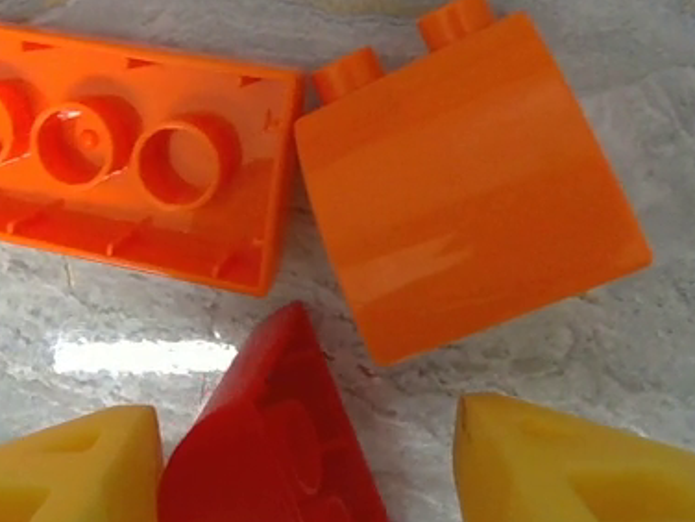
Query: Which direction, left or right, must x grow across the image so that the tilted red brick located at column 280, row 484 gets a smaller x than the long orange brick located at column 85, row 150?
A) left
B) right
Result: A)
Query: If the image is revealed gradually from the bottom up, which of the tilted red brick located at column 280, row 484 or the sloped orange brick located at column 464, row 187 appears first?
A) the tilted red brick
B) the sloped orange brick
Result: A)
Query: With a barrier placed midway between the tilted red brick located at column 280, row 484 and the long orange brick located at column 85, row 150, which side of it in the image, right or left, would the arm reach to grab the tilted red brick located at column 280, row 484?
A) left
B) right
Result: B)
Query: Using clock directions with 12 straight ahead, is the sloped orange brick located at column 464, row 187 nearer 9 o'clock or 3 o'clock for someone behind the camera facing the same way?
A) 9 o'clock
B) 3 o'clock
Result: B)
